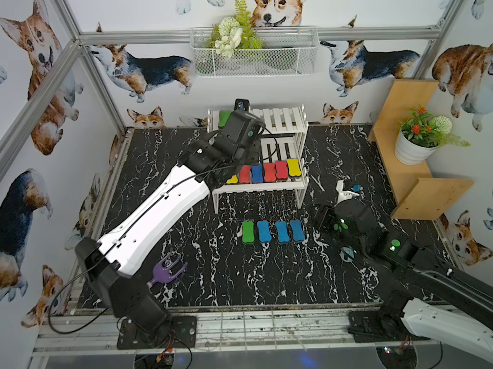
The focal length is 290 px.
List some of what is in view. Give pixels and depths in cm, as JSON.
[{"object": "artificial fern and flowers", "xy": [230, 35], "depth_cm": 80.7}]
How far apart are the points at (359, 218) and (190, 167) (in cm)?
34.6
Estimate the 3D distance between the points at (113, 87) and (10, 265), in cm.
68.0
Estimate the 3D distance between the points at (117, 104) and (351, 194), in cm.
96.8
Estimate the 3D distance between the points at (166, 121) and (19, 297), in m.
0.767
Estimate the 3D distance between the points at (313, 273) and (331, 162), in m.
0.443
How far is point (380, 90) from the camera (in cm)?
116.3
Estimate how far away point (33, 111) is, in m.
0.705
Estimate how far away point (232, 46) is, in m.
0.814
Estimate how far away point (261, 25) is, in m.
0.946
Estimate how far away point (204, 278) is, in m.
0.846
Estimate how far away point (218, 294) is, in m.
0.815
